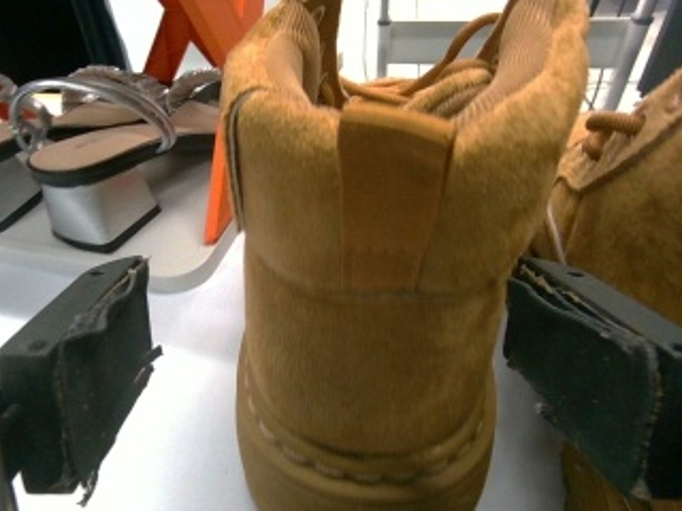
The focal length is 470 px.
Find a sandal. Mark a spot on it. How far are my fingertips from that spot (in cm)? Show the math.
Where the fingertips would meet: pixel (323, 282), depth ~ 11.2 cm
Sandal: pixel (96, 196), depth ~ 25.2 cm
Forward = object depth - fingertip depth = 25.2 - 11.2 = 14.0 cm
Right of the fingertips ~ -11.2 cm
Down from the fingertips ~ -3.8 cm
Distance = sqrt(forward**2 + right**2 + down**2) = sqrt(14.0**2 + (-11.2)**2 + (-3.8)**2) = 18.3 cm
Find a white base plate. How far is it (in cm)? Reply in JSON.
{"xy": [186, 260], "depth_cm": 25.6}
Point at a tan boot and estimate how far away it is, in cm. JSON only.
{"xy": [388, 196], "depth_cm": 7.1}
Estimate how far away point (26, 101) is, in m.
0.257
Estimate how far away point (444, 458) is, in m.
0.104
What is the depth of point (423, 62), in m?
1.617
